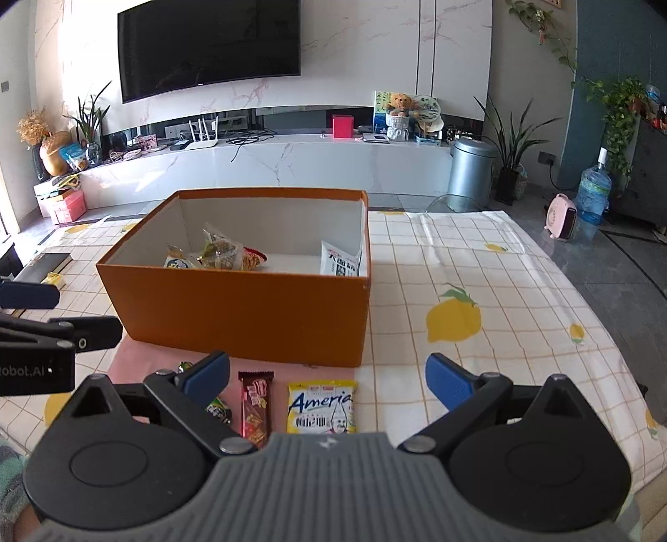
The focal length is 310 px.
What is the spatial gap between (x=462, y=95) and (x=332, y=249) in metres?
1.751

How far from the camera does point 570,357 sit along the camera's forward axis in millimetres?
305

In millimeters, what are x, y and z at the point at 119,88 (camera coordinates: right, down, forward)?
(-1398, -1271, 1403)

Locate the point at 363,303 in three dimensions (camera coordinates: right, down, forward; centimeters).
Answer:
(2.7, 1.9, 26.0)

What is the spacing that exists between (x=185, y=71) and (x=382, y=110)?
1186 mm

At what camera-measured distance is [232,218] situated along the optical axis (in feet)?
1.455

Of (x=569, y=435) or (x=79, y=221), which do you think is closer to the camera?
(x=569, y=435)

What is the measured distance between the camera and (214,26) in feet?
3.934

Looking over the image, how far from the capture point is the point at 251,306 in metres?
0.271

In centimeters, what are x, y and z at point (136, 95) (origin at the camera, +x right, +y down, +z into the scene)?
(-119.9, -114.5, 139.4)

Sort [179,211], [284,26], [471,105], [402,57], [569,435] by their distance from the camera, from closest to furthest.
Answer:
[569,435] → [179,211] → [284,26] → [402,57] → [471,105]

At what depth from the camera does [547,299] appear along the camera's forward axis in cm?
39.9

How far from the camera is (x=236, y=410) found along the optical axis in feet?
0.881

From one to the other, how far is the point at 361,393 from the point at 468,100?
1.948 metres

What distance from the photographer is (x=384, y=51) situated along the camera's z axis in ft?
4.624

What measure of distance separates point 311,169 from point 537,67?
1.707 meters

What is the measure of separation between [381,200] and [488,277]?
127.9 cm

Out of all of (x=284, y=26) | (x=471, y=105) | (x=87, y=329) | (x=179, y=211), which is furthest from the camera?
(x=471, y=105)

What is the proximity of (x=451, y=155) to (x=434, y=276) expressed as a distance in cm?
138.6

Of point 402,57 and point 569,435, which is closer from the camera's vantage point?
point 569,435

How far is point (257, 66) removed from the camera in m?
1.382

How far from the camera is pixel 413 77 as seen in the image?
1501 millimetres

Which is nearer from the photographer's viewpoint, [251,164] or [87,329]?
[87,329]
